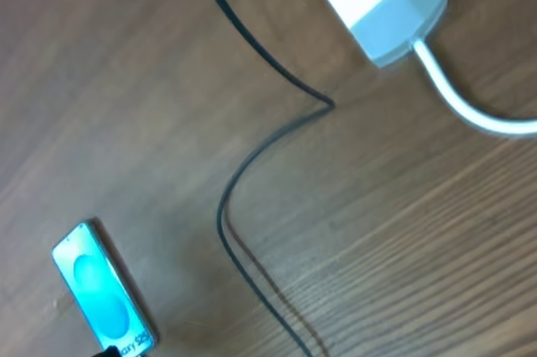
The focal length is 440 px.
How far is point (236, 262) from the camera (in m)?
0.384
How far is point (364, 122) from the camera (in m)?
0.331
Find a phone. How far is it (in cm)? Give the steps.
Pixel: (93, 277)
Endpoints: (70, 233), (138, 356)
Span in pixels = √((138 - 70)² + (356 - 233)²) = 141 px
Actual span ≈ 14.4 cm
Distance from the camera = focal length · actual span / span in pixels = 440 · 14.4 / 141 = 44.9 cm
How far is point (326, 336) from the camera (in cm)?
36.2
